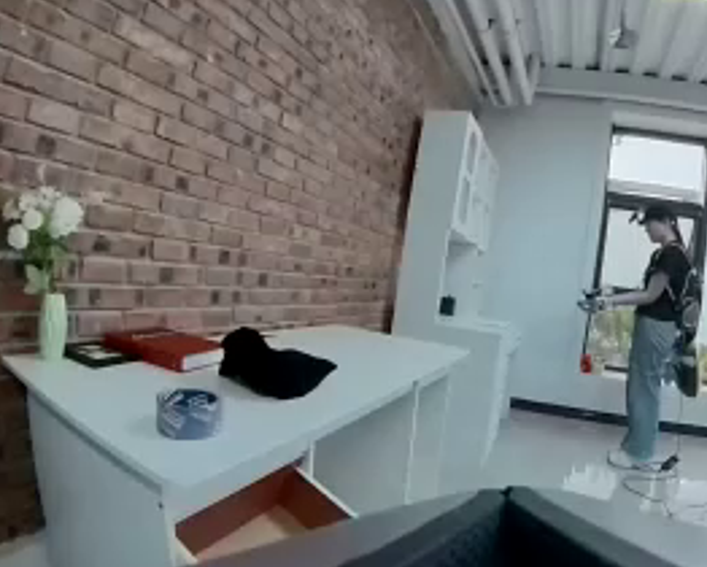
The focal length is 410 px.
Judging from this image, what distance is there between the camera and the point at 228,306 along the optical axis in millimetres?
1268

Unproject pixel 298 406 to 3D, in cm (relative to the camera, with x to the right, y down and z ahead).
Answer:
(-10.1, 20.9, 71.5)

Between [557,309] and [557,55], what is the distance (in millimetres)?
2026

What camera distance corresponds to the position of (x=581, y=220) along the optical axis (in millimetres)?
2759

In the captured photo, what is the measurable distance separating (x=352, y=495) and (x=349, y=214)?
3.606 feet

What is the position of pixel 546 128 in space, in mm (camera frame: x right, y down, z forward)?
(1469, -1289, 2898)

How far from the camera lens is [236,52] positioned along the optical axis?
1113 mm

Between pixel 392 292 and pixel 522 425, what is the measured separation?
1.382m

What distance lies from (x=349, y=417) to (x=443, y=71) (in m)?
2.357

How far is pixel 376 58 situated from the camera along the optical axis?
1.722 metres

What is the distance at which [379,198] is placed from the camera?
6.497 ft

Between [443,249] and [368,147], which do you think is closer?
[368,147]

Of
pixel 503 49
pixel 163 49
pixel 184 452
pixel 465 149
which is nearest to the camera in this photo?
pixel 184 452

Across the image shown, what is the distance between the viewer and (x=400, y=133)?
2.044 metres

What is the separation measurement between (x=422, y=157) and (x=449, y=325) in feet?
2.935

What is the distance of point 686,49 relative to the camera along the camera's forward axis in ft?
6.466

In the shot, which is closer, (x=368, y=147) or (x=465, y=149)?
(x=368, y=147)

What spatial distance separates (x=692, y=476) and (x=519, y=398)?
4.677ft

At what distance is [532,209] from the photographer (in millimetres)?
2916

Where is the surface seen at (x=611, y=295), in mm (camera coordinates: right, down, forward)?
(1431, 61, 1971)

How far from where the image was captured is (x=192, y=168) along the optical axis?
1089mm

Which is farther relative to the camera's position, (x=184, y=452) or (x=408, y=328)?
(x=408, y=328)

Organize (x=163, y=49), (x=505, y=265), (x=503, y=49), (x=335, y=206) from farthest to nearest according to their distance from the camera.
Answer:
(x=505, y=265), (x=503, y=49), (x=335, y=206), (x=163, y=49)
